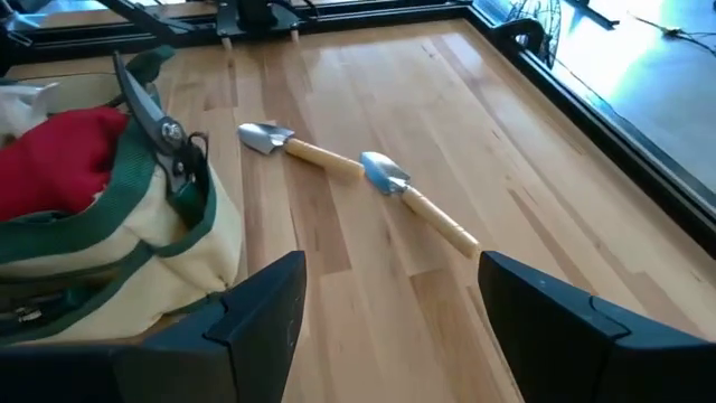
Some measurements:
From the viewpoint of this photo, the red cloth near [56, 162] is 18.1 cm away.
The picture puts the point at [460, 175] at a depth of 39.0 cm.
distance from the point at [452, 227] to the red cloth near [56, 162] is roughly 27.5 cm
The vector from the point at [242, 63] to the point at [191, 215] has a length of 38.8 cm.
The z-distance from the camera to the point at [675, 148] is 186.0 cm.
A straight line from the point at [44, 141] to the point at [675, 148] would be 245.5 cm long.
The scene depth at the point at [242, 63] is 54.3 cm.
